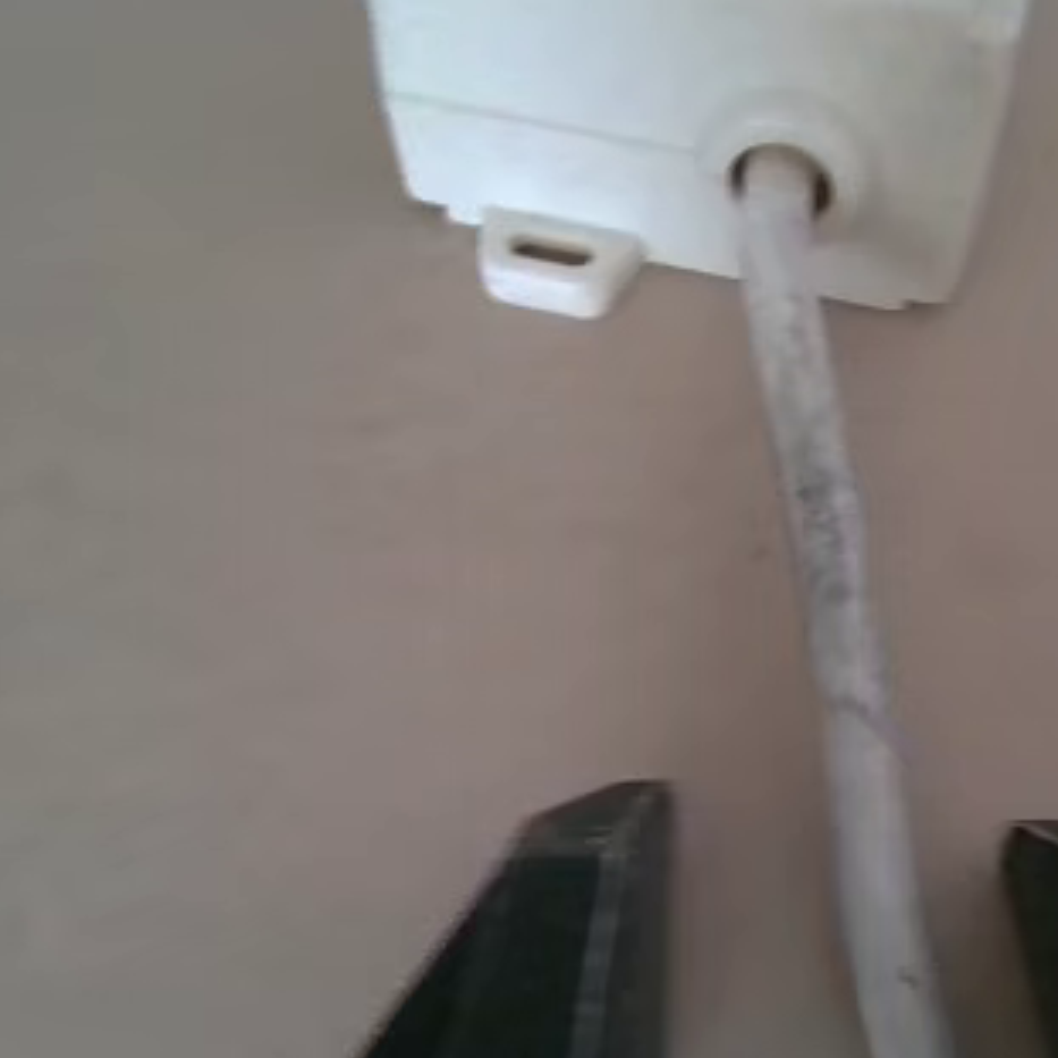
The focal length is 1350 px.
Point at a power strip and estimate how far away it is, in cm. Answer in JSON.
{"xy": [586, 56], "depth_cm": 10.8}
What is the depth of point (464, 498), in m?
0.128
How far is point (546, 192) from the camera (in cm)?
12.0
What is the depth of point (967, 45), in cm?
10.5
